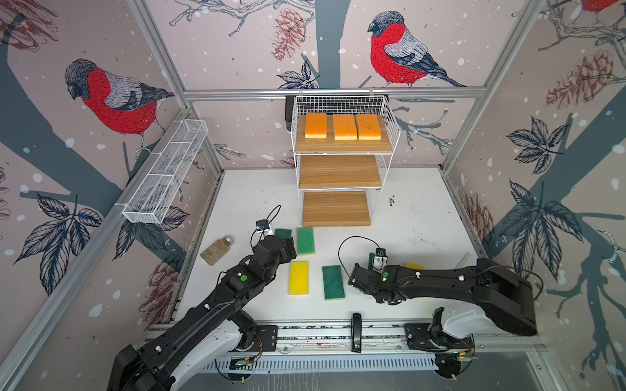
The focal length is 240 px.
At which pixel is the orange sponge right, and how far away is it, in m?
(368, 128), 0.747 m
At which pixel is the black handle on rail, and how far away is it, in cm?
(356, 320), 75.0 cm
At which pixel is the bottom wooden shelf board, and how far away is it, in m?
(320, 209), 1.060 m
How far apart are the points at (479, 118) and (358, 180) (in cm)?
63.2
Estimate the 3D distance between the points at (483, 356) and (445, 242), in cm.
38.1
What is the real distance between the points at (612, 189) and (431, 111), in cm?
63.1
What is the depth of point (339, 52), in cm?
86.9
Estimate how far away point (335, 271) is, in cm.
87.3
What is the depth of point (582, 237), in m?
0.60
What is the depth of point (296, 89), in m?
0.96
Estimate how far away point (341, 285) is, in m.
0.84
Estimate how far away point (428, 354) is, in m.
0.72
